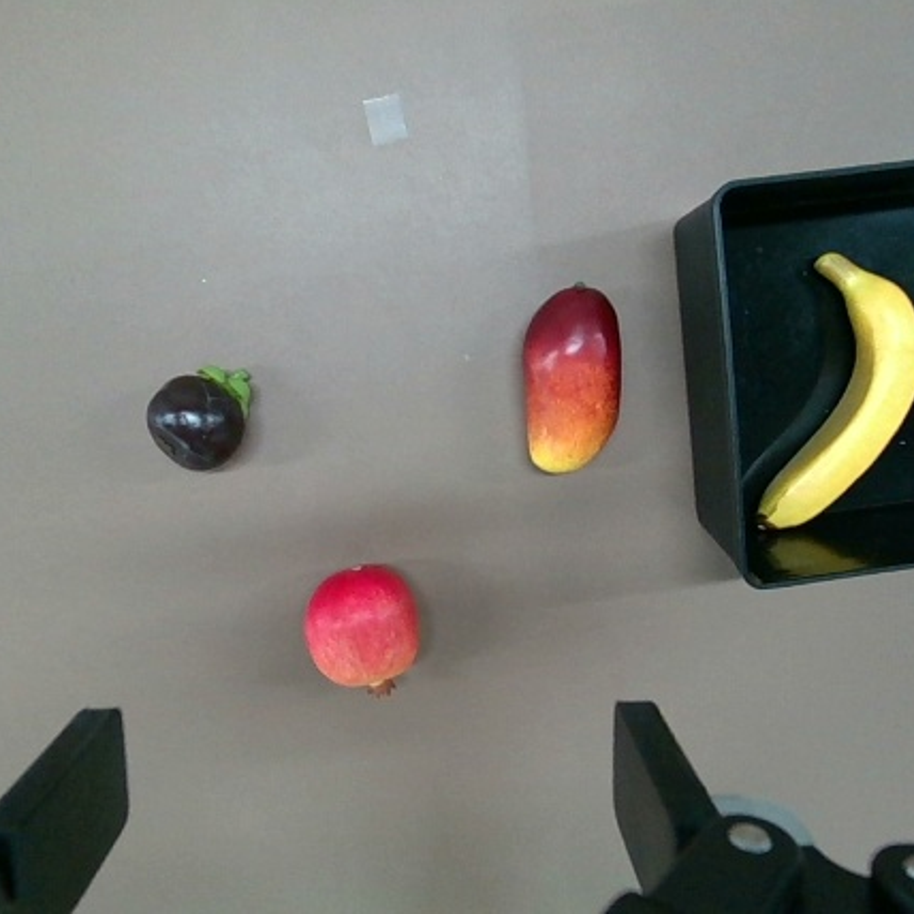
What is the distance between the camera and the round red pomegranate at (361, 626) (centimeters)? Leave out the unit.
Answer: 53
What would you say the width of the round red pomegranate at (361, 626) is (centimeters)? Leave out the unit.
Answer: 7
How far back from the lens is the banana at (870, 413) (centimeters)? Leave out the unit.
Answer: 55
